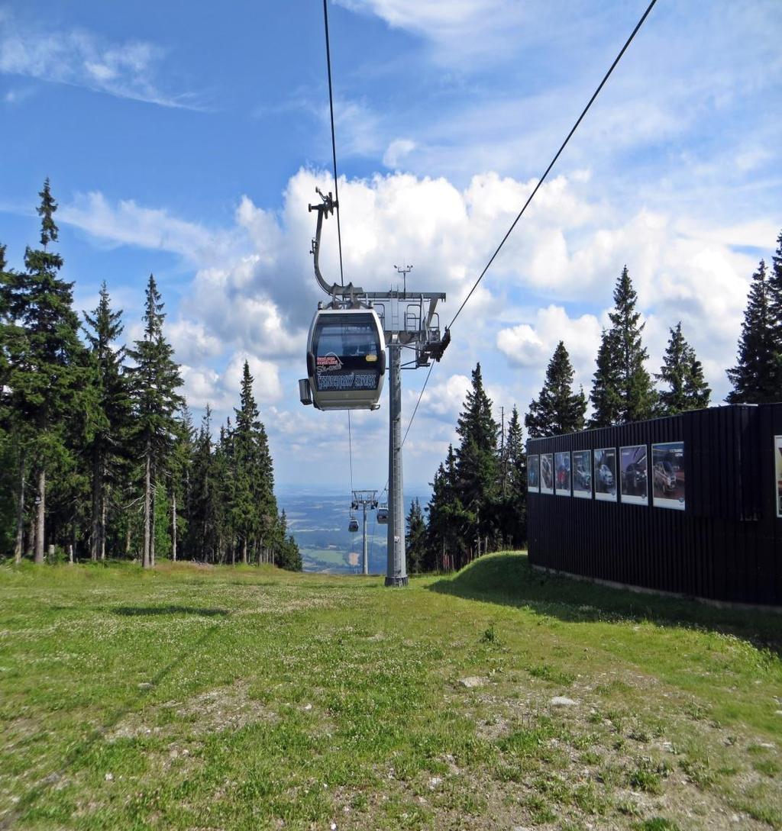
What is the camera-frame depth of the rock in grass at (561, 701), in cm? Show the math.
Edges: (549, 702), (577, 702)
Real span across the line of sight ≈ 39.3 cm
Span in the image = 577 - 549 = 28 px
Focal length ≈ 620 px
Distance = focal length · real span / span in the image = 620 · 39.3 / 28 = 870.2 cm
